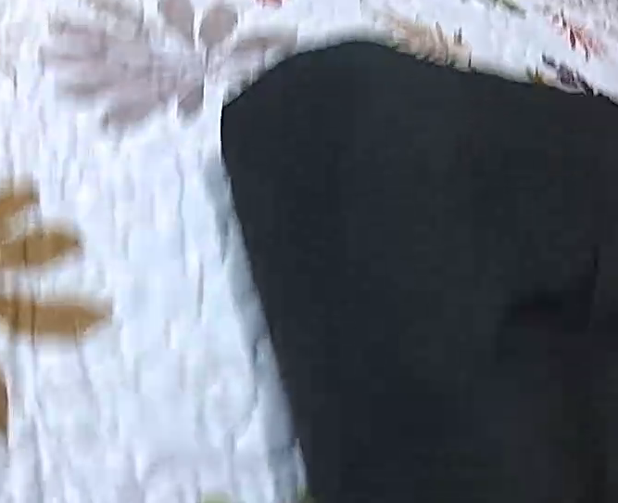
Prompt: Please report how much more distance separates the camera from pixel [18, 193] than from pixel [384, 313].
(A) 0.028 m
(B) 0.013 m
(C) 0.006 m
(D) 0.059 m
Response: (D) 0.059 m

Prompt: Please report how much more distance separates the camera from pixel [245, 387] than from pixel [414, 410].
(A) 0.046 m
(B) 0.101 m
Response: (A) 0.046 m

Prompt: Please report how much more distance separates the camera from pixel [408, 304] than from pixel [444, 457].
Response: 0.023 m

Prompt: Tell me the distance from the viewpoint to pixel [451, 394].
(A) 0.056 m
(B) 0.035 m
(C) 0.091 m
(D) 0.147 m
Response: (D) 0.147 m

Prompt: Estimate the real-world distance between pixel [384, 313] and pixel [18, 193].
(A) 0.239 m
(B) 0.163 m
Response: (B) 0.163 m

Prompt: Measure how far pixel [414, 410] and pixel [245, 387] are from each other.
(A) 0.069 m
(B) 0.043 m
Response: (A) 0.069 m

